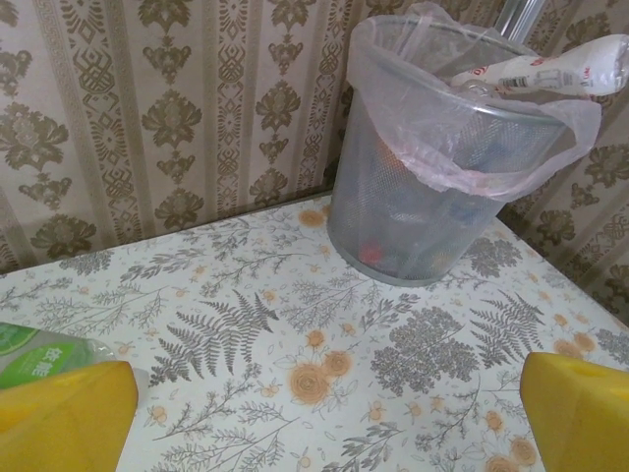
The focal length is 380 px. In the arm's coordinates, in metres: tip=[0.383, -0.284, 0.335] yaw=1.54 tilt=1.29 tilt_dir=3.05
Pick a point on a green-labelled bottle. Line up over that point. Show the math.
Green-labelled bottle: at (39, 356)
Going straight down, the gripper lands: below the picture
Offset right in the picture ≈ -0.199 m
Offset up in the picture ≈ 0.128 m
Picture right, in the arm's axes = (cos(yaw), sin(yaw)) = (cos(1.54), sin(1.54)) = (0.031, 1.000)
Picture up, in the arm's axes = (-sin(yaw), cos(yaw)) = (-1.000, 0.031)
Move = offset right × picture right + offset up × picture up = -0.199 × (0.031, 1.000) + 0.128 × (-1.000, 0.031) = (-0.134, -0.195) m
Goal = tip + move = (0.383, -0.284) + (-0.134, -0.195) = (0.249, -0.479) m
Distance to move = √((-0.134)² + (-0.195)²) = 0.237 m
Lined up before the move (within 0.02 m)? 0.237 ≥ 0.02, so no
